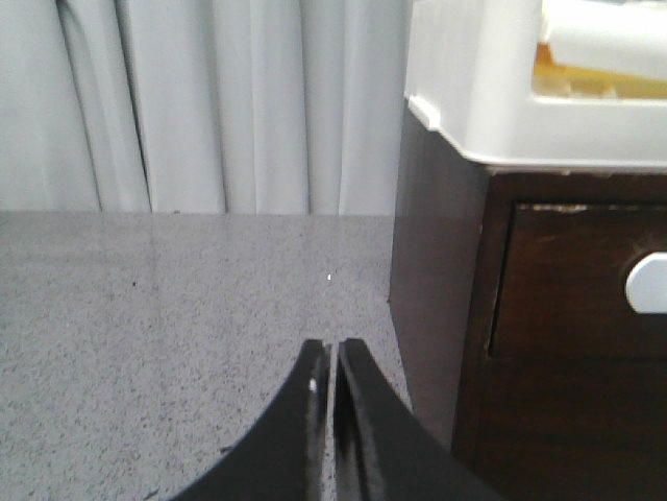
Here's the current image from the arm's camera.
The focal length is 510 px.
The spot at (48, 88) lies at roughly 69 cm from the camera.
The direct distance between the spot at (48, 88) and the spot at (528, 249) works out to 68 cm.
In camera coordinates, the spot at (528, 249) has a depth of 23 cm.
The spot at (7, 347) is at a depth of 46 cm.
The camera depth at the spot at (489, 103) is 23 cm.
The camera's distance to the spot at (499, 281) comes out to 24 cm.
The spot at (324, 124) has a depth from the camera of 72 cm.
